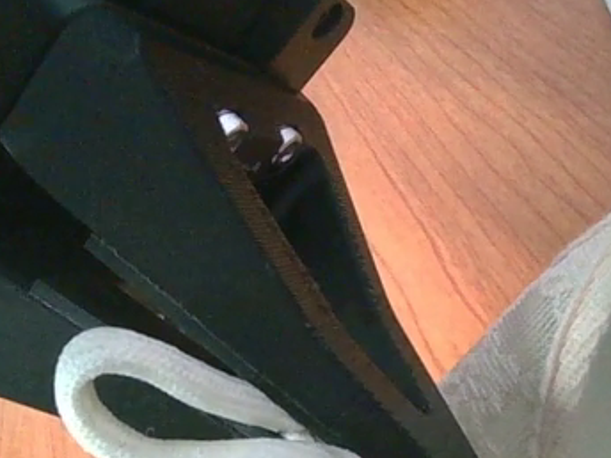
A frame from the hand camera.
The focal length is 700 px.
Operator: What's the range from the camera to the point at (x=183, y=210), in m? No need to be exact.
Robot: About 0.08 m.
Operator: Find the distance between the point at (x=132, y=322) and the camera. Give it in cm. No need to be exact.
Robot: Around 10 cm.
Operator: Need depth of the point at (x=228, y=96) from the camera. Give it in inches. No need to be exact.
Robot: I'd say 4 in.
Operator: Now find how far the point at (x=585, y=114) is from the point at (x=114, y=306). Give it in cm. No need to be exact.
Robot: 15 cm or so.
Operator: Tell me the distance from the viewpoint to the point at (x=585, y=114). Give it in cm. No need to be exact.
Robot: Looks like 20 cm.
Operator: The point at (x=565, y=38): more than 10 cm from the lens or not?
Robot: Yes
